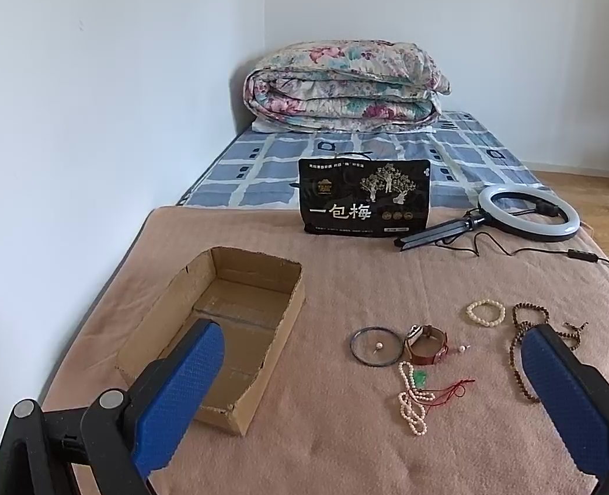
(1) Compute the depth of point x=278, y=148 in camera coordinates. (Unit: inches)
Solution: Roughly 45.1 in.
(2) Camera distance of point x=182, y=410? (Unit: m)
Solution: That's 0.092 m.
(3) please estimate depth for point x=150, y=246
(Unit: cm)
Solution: Looks like 67.2 cm.
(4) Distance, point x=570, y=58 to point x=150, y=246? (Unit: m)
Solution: About 2.039 m.
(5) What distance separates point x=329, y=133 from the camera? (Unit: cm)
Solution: 125.2 cm from the camera.
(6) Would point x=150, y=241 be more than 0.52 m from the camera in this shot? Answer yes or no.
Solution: yes
